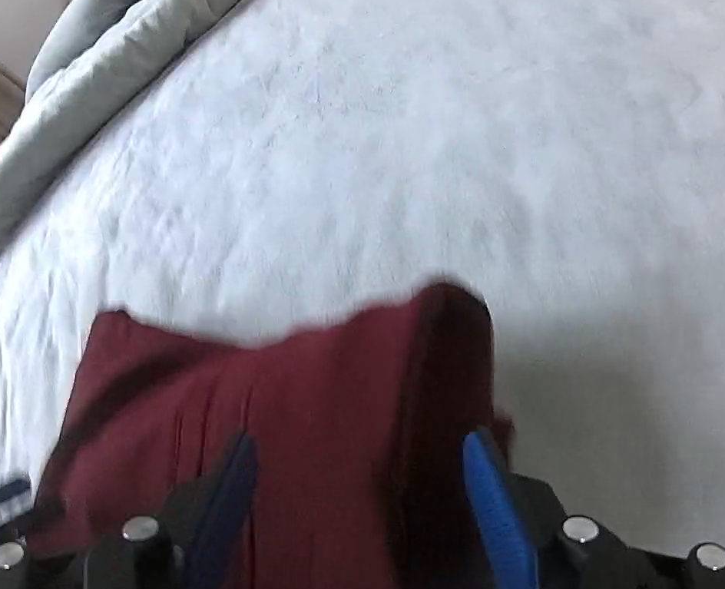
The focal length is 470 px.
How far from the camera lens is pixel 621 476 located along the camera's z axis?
172 mm

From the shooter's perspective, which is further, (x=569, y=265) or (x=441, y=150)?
(x=441, y=150)

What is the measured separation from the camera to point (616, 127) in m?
0.26

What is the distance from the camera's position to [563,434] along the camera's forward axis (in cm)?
19.3

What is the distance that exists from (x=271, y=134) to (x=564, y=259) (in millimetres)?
305

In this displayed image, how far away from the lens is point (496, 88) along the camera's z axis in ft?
1.06

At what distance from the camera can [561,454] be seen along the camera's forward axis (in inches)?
7.43

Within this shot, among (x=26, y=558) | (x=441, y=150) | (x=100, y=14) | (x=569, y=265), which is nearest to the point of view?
(x=26, y=558)

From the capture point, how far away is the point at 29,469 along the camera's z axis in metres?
0.34

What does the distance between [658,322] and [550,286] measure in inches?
2.37

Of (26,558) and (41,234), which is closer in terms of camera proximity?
(26,558)

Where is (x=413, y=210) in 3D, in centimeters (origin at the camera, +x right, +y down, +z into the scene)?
(3.2, -5.4, 29.8)

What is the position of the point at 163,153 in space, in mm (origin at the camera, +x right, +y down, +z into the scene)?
(-240, -175, 525)

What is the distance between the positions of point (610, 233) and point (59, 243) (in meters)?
0.63

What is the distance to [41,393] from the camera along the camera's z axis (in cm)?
38.9

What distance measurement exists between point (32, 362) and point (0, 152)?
1.577 feet

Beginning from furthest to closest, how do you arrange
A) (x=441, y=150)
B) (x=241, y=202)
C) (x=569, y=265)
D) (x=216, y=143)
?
1. (x=216, y=143)
2. (x=241, y=202)
3. (x=441, y=150)
4. (x=569, y=265)

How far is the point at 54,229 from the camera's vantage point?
0.58m

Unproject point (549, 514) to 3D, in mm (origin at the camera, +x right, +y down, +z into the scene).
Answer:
(37, 43, 81)

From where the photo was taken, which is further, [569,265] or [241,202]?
[241,202]

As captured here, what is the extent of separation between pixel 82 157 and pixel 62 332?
1.271 feet

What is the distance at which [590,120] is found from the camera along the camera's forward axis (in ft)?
0.89

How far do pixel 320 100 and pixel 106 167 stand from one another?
0.36m
